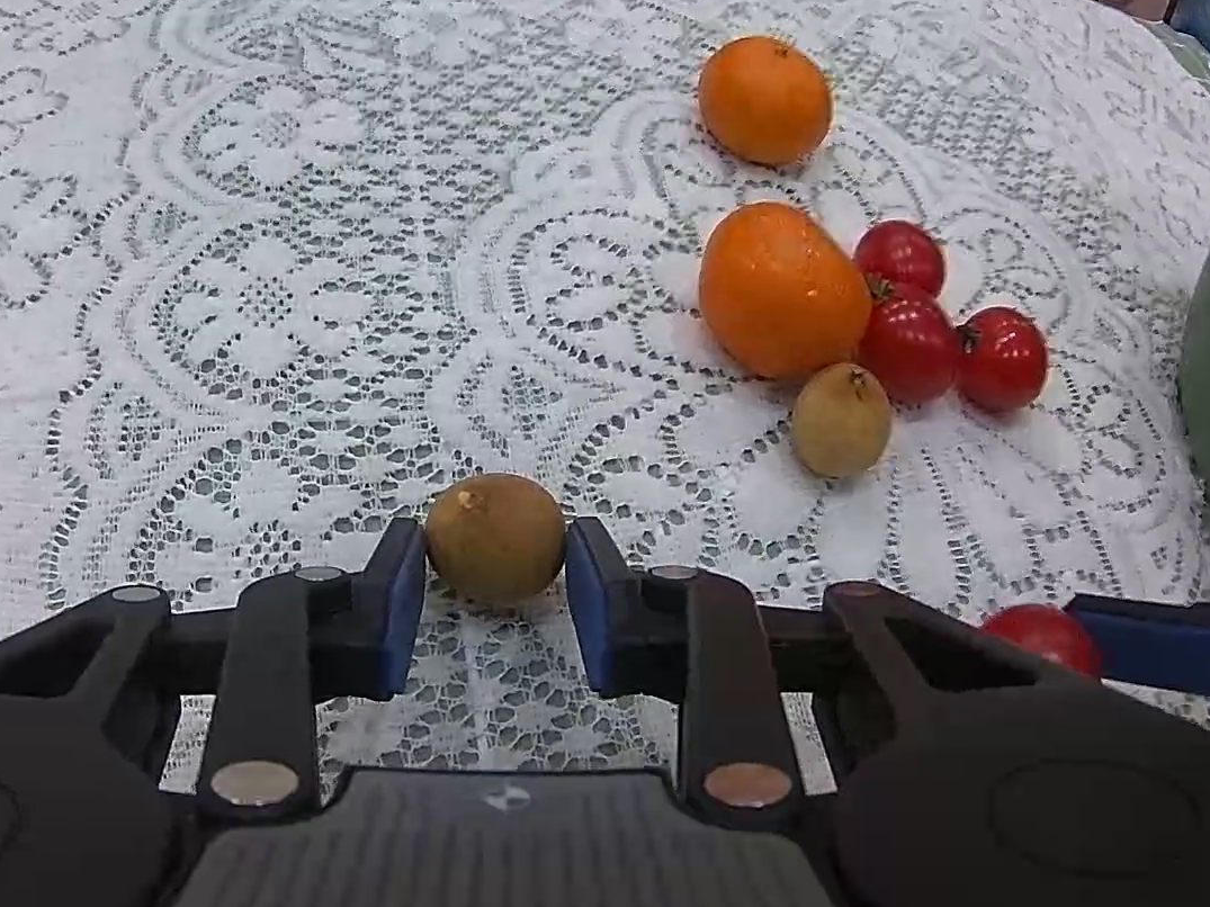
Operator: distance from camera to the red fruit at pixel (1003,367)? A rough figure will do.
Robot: 0.21 m
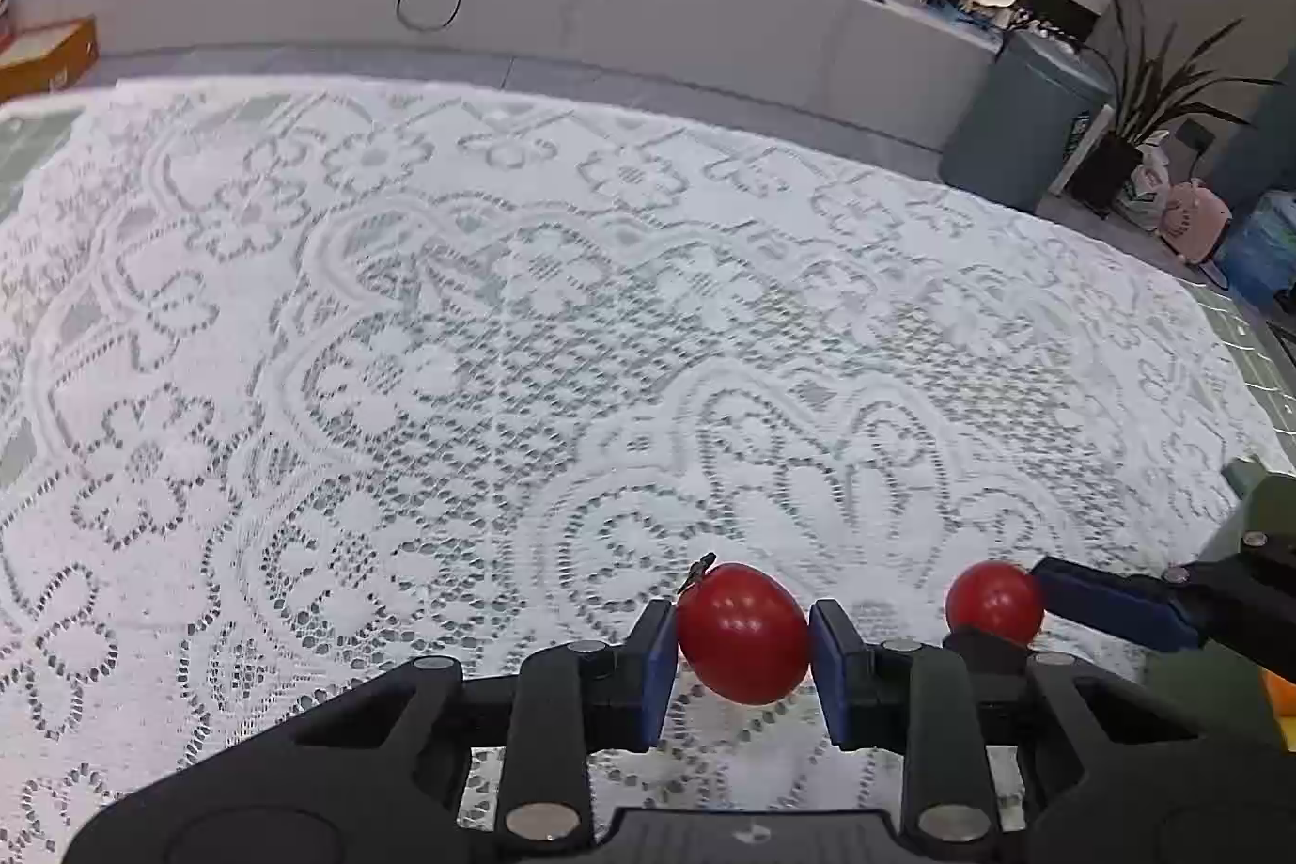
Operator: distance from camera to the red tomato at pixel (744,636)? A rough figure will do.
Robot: 0.15 m
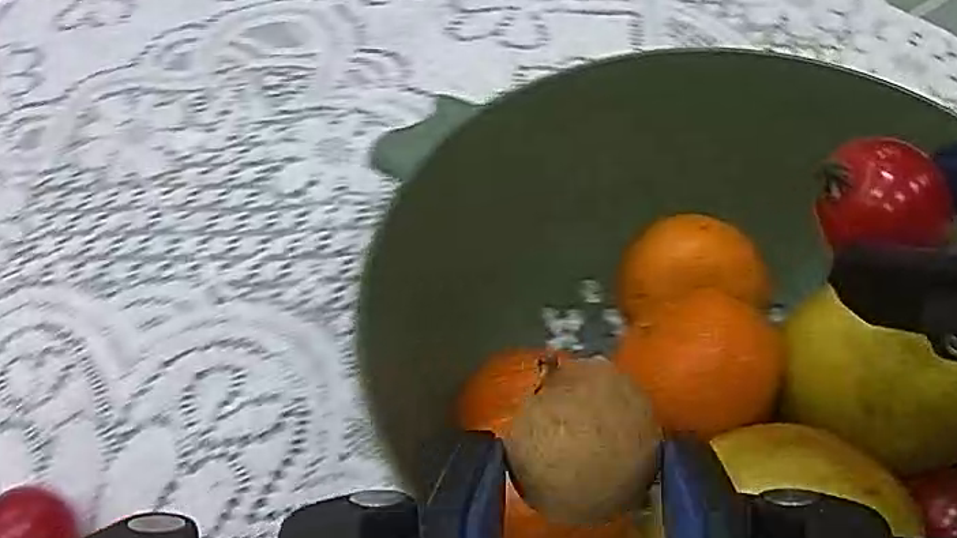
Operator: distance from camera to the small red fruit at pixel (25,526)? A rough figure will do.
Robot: 0.23 m
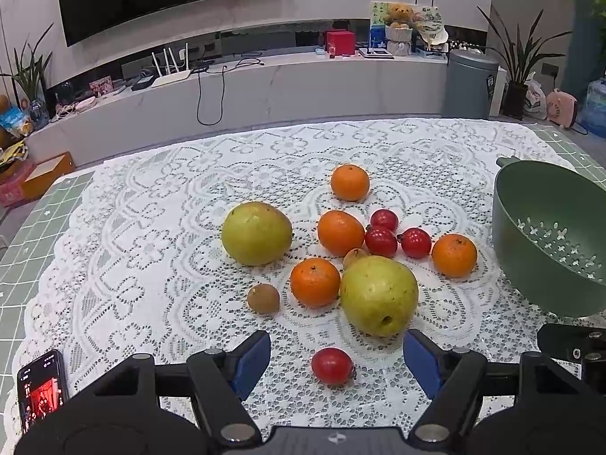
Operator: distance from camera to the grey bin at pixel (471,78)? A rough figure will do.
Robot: 1.27 m
